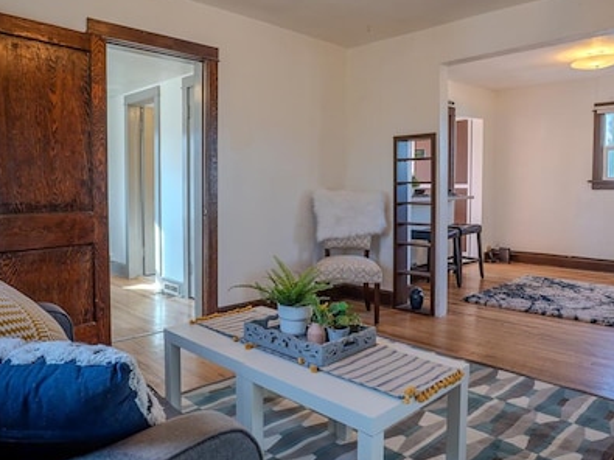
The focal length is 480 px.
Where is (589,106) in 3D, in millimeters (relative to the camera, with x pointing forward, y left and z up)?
(6217, -3598, 1582)

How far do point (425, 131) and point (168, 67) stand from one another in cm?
242

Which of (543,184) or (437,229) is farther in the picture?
(543,184)

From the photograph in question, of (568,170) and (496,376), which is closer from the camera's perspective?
(496,376)

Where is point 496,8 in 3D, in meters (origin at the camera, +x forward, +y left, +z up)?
(3.56, -1.40, 1.64)

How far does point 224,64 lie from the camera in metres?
3.68

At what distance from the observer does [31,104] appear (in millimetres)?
2604

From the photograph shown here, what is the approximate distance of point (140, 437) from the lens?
868 millimetres

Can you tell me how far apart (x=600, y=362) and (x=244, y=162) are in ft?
9.19

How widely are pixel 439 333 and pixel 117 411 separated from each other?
3.11 m

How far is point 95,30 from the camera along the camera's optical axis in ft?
9.69

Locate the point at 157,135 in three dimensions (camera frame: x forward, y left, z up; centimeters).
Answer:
(504, 158, 100)

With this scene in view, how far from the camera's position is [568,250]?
21.2 ft

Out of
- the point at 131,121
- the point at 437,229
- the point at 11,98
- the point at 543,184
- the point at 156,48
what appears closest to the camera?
the point at 11,98

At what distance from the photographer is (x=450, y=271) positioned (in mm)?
5899

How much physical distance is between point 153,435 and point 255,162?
3235 mm

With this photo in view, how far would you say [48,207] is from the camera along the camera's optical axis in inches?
107

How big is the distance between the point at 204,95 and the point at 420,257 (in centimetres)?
235

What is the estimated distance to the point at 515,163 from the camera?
6.90 metres

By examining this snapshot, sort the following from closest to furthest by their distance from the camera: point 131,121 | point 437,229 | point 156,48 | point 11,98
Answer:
point 11,98
point 156,48
point 437,229
point 131,121

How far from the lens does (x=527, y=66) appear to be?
5443mm

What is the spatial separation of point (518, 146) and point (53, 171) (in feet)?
20.1

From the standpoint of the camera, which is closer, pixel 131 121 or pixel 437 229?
pixel 437 229
